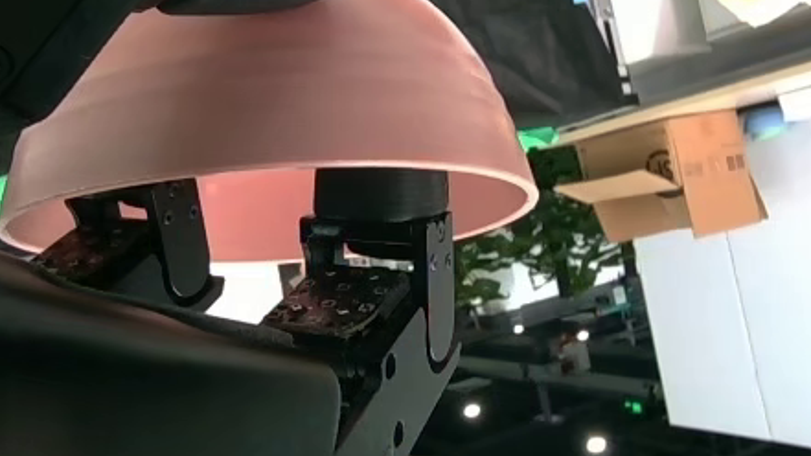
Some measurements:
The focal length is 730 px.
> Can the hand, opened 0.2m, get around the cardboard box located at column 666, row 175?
No
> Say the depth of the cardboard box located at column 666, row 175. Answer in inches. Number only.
75.7
